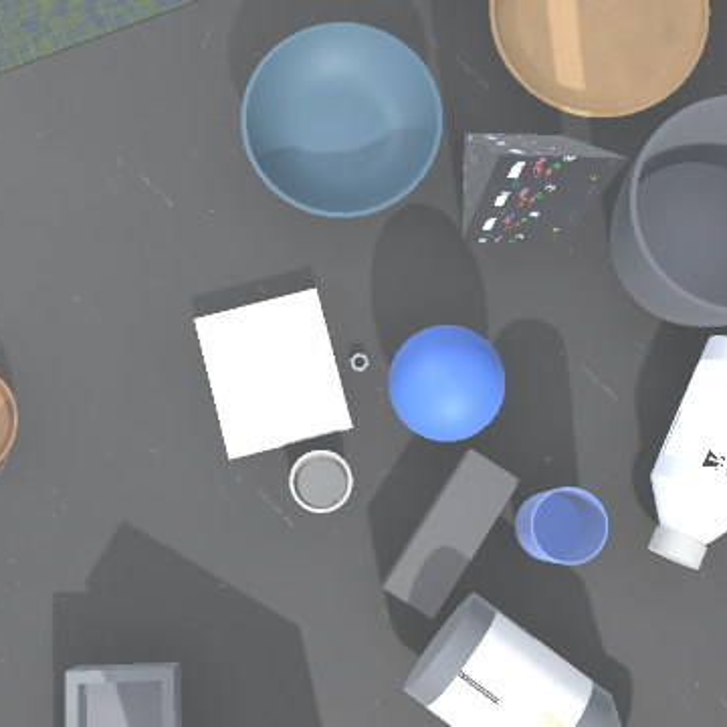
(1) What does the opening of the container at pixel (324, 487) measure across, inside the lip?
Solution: 3.2 cm
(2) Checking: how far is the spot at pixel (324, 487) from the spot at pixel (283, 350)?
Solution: 8.5 cm
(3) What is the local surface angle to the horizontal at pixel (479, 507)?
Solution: 0°
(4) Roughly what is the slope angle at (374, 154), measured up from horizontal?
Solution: 1°
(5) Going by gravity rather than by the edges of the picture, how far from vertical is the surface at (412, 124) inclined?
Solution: 46°
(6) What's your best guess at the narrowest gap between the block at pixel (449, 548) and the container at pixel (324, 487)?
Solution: 4.4 cm
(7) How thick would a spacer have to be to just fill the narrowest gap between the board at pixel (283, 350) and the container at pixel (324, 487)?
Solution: 1.0 cm
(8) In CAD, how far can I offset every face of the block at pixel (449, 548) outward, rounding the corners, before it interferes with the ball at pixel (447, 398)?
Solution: 0.6 cm
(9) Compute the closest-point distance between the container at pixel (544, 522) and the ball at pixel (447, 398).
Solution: 4.9 cm
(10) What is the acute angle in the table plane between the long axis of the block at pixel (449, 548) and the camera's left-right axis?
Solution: 57°
